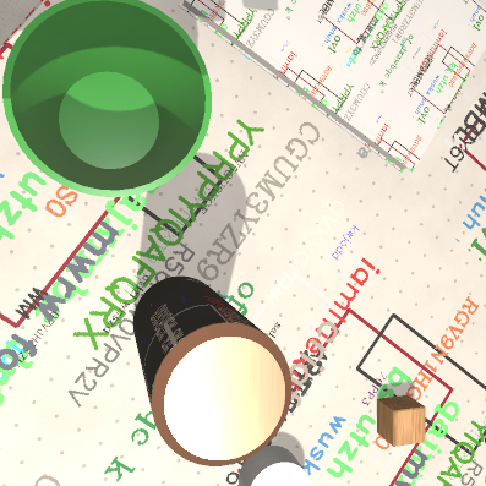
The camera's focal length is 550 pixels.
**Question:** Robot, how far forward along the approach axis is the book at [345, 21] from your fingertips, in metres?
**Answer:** 0.285 m

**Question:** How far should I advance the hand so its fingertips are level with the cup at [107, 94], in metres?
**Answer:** 0.240 m

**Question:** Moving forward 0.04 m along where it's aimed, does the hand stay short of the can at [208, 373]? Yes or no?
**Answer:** Yes

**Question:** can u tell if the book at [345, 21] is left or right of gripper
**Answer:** Right

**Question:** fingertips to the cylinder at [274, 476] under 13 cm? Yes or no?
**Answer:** No

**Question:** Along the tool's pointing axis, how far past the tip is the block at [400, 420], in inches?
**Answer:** 7.3 in

